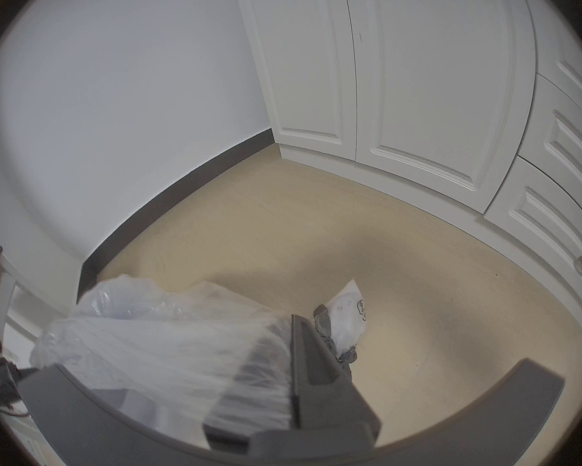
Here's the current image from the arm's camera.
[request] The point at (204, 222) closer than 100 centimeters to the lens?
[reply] yes
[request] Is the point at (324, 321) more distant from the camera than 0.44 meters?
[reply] no
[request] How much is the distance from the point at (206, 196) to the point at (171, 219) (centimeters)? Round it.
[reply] 19 centimeters
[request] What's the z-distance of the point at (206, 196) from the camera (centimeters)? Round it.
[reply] 69 centimeters
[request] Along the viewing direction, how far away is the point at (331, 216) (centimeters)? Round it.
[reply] 49 centimeters
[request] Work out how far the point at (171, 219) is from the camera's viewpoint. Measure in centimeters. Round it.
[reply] 64 centimeters
